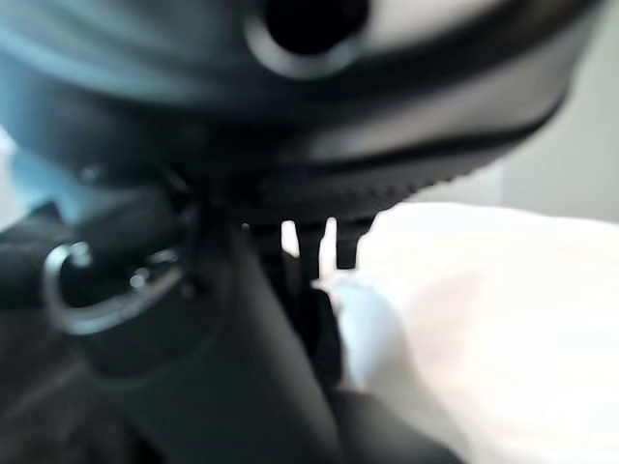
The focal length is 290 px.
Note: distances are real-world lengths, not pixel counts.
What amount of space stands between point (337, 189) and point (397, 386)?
0.087 m

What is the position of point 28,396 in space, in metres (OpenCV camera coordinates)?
(-0.093, 0.052, 0.095)

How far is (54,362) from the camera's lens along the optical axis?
0.339 feet

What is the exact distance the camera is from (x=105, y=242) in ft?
0.183

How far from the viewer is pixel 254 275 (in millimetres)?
61

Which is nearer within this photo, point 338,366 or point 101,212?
point 101,212

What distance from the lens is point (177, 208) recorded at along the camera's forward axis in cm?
5.5

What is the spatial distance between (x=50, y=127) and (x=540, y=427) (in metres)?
0.151

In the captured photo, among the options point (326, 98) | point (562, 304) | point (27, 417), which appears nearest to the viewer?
point (326, 98)

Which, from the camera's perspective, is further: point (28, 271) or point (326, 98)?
point (28, 271)

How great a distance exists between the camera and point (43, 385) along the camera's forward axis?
0.098 meters

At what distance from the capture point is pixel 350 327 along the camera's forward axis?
137 millimetres

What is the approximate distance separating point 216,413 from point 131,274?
3.2cm

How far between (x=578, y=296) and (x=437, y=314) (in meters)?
0.062

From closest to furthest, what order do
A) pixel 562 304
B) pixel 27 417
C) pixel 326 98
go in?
pixel 326 98 < pixel 27 417 < pixel 562 304

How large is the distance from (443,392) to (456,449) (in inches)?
0.73

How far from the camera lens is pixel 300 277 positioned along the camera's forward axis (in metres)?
0.113

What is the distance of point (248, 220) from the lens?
2.74 inches

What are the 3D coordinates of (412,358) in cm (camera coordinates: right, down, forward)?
(4.3, 4.8, 12.0)

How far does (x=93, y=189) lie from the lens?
54 millimetres

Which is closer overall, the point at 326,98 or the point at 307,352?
the point at 326,98

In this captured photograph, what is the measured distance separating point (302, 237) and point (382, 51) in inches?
2.52

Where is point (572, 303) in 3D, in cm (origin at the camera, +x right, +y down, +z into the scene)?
(11.6, 2.7, 12.8)
